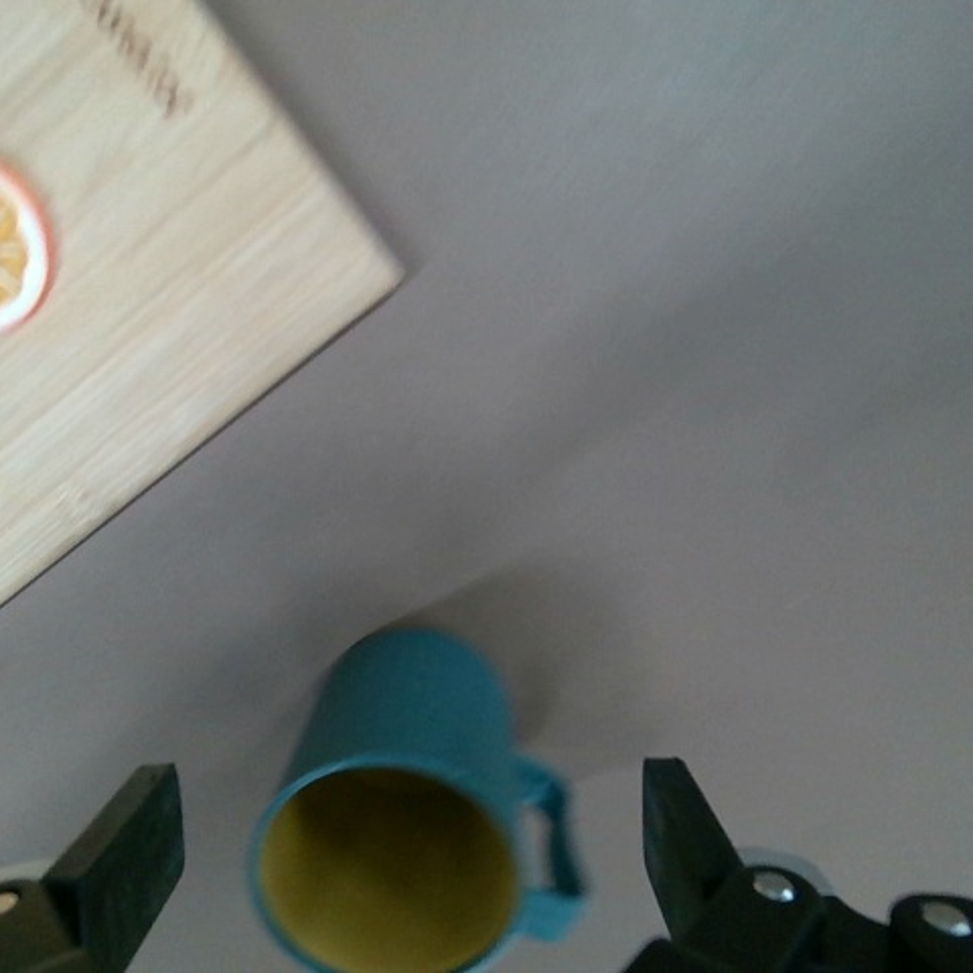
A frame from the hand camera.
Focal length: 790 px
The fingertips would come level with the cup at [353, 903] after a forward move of 2.9 inches.
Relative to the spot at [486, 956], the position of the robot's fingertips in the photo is higher.
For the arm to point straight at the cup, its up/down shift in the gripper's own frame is 3.1 inches down.
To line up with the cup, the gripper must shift left.
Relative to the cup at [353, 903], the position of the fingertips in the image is higher.
